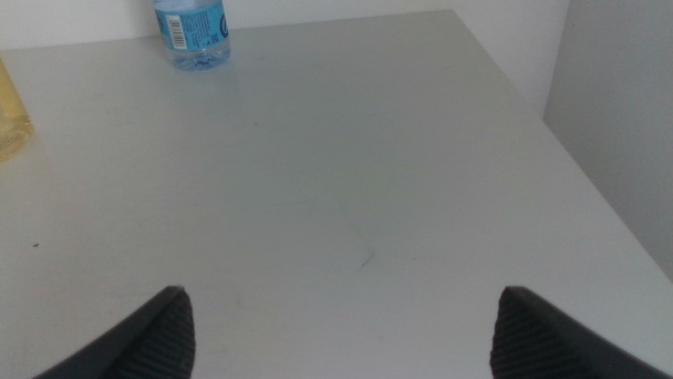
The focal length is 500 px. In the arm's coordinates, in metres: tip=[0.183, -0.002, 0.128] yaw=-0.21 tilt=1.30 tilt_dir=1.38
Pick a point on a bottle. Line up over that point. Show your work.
Bottle: at (187, 4)
Going straight down, the gripper lands: below the picture
Offset right in the picture: about -0.140 m
Offset up in the picture: about 0.415 m
Picture right, in the arm's axes = (cos(yaw), sin(yaw)) = (cos(-0.21), sin(-0.21)) = (0.978, -0.208)
Picture up, in the arm's axes = (-sin(yaw), cos(yaw)) = (0.208, 0.978)
Move = offset right * picture right + offset up * picture up = -0.140 * (0.978, -0.208) + 0.415 * (0.208, 0.978) = (-0.051, 0.435) m
Target = tip + move = (0.183, -0.002) + (-0.051, 0.435) = (0.132, 0.433) m
Length of the move = sqrt((-0.051)^2 + 0.435^2) = 0.438 m
Already lined up (within 0.02 m)? 0.438 >= 0.02, so no
